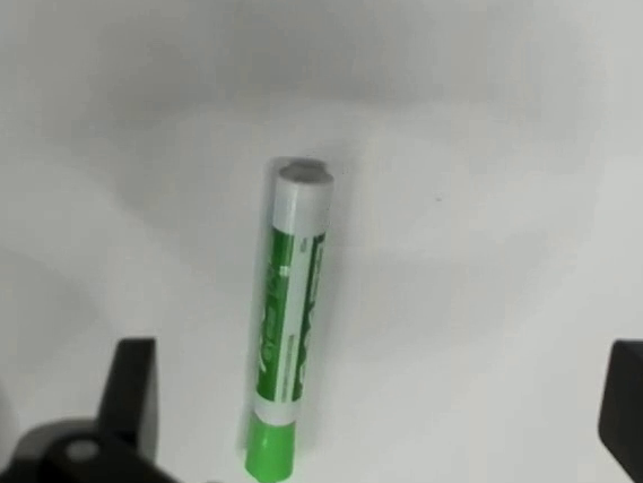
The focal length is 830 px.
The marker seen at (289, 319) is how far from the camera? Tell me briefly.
That's 28.4 cm.
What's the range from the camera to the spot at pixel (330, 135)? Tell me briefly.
Depth: 27.4 cm.
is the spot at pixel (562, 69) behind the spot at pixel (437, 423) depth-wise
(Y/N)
N.
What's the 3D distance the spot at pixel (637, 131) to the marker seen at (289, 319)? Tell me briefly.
About 12.9 cm, straight-line.
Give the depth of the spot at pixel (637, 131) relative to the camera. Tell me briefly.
Around 28.7 cm.
